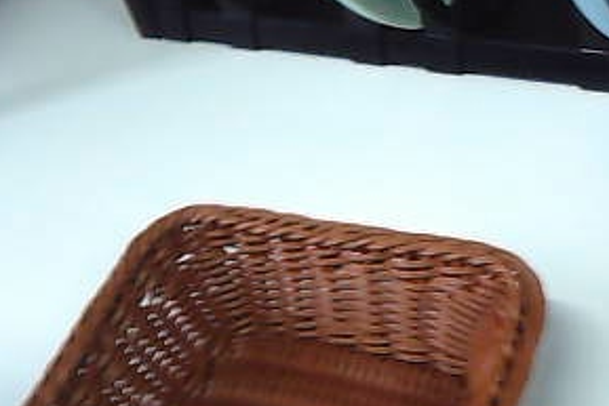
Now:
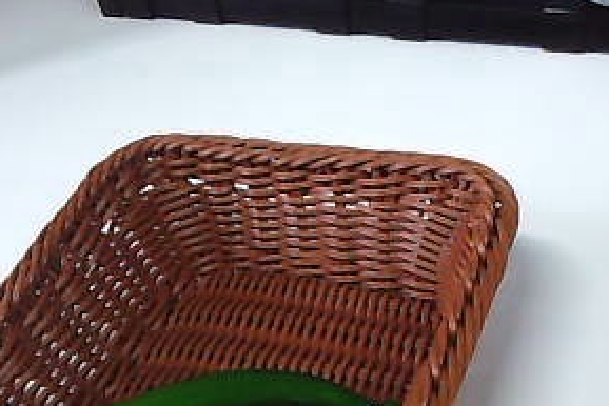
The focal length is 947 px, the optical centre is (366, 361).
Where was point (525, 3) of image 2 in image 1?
[561, 41]
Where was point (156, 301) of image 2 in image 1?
[195, 368]
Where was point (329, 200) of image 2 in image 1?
[361, 277]
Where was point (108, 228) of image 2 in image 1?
[147, 300]
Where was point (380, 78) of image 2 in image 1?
[415, 116]
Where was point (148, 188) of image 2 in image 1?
[185, 257]
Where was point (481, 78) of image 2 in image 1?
[516, 119]
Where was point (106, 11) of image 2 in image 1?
[143, 33]
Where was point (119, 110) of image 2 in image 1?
[157, 145]
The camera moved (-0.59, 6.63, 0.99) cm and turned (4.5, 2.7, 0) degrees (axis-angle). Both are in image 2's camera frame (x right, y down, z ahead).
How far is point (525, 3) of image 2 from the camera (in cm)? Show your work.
In image 1: (561, 41)
Lens distortion: small
With the camera's turn undone = (561, 41) rotated by (-4.5, -2.7, 0) degrees = (511, 124)
Parallax in y = 124 − 3 = 121 px
Pixels from centre = 124 − 361 = -237 px
Depth = (focal length × move down − pixels from centre × move ahead) / parallax = (947 × 6.63 − (-237) × 0.99) / 121 = (6278.61 − (-234.63)) / 121 = 6513.24 / 121 = 53.8 cm
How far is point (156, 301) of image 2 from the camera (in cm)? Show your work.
In image 1: (195, 368)
Lens distortion: small
With the camera's turn undone = (195, 368) rotated by (-4.5, -2.7, 0) degrees = (148, 443)
Parallax in y = 443 − 301 = 142 px
Pixels from centre = 443 − 361 = 82 px
Depth = (focal length × move down − pixels from centre × move ahead) / parallax = (947 × 6.63 − 82 × 0.99) / 142 = (6278.61 − 81.18) / 142 = 6197.43 / 142 = 43.6 cm
